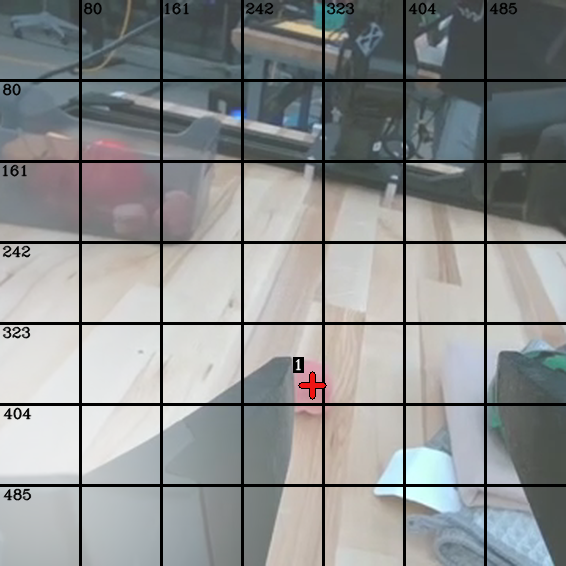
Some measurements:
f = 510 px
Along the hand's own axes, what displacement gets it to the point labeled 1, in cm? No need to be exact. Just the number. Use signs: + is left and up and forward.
[+3, -10, +16]
